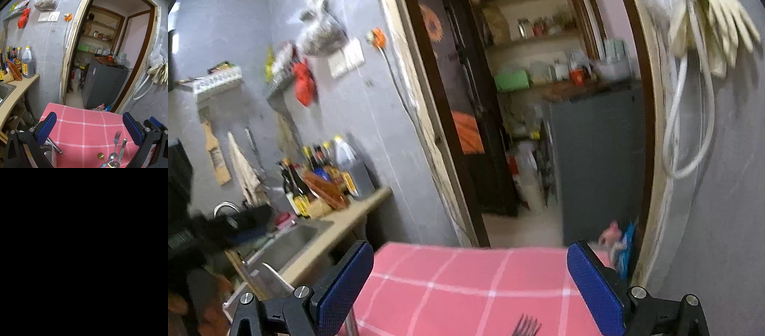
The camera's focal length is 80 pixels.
Input: How far into the scene is the pink checked tabletop at pixel [83, 124], counting from the camera? Roughly is fine. Don't use digits.
Output: Thirteen inches.
Input: the depth at point [134, 79]? Roughly is fine. Don't use digits.
Output: Twenty-eight inches.
Input: Point [121, 31] is it farther from camera than point [70, 143]?
Output: Yes.
Input: What distance is point [128, 103] from the camera at? Roughly is fine. Don't use digits.
Output: Thirty-two inches.
Input: Compared with point [76, 157], is point [122, 49] closer to the camera?
Output: No.
Input: Could you estimate how far point [91, 62] is from the camera? Roughly is fine. Don't use digits.
Output: Fifty-three inches.
Input: How long would a straight line from the pink checked tabletop at pixel [83, 124] to point [76, 157] be? Roughly is fine. Don't use digits.
Output: Six inches.
